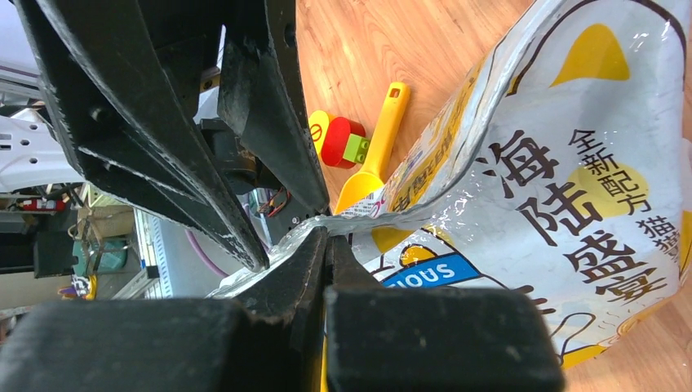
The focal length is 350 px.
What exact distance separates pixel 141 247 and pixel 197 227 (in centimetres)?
82.7

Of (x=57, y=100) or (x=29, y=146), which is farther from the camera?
(x=29, y=146)

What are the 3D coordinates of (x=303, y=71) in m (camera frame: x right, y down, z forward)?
(-0.060, -0.187, 0.533)

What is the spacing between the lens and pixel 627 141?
13.3 cm

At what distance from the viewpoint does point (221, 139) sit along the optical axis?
1.362ft

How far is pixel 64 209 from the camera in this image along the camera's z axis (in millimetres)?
3324

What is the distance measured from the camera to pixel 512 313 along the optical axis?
3.3 cm

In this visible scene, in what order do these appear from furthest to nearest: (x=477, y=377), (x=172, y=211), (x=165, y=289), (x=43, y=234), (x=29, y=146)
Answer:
(x=43, y=234) > (x=165, y=289) > (x=29, y=146) > (x=172, y=211) > (x=477, y=377)

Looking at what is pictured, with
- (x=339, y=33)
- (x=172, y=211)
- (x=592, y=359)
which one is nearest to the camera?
(x=172, y=211)

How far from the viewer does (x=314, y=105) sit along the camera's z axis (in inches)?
20.19

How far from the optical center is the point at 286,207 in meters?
0.53

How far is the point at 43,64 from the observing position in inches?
3.94

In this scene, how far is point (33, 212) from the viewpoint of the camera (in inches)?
128.02

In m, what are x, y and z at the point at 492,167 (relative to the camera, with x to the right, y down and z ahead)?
(0.062, -0.011, 0.144)

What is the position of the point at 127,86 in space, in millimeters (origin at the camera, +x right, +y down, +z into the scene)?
(-60, -30, 96)

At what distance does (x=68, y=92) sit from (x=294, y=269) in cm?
9.1

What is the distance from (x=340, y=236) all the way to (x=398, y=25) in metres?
0.38

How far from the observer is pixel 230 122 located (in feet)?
0.57

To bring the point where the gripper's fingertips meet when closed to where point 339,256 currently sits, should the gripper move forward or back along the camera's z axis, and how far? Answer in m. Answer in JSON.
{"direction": "back", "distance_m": 0.039}

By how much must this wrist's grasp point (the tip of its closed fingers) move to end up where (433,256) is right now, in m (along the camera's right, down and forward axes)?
(0.046, 0.009, 0.004)

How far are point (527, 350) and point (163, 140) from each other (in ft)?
0.36

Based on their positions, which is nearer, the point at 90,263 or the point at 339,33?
the point at 339,33

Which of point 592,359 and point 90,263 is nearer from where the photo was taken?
point 592,359

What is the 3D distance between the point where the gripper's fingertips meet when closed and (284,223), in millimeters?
389

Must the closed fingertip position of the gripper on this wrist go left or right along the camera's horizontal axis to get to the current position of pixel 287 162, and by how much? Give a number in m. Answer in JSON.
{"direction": "left", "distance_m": 0.020}

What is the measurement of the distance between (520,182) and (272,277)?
0.357 feet

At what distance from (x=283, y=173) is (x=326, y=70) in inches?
14.62
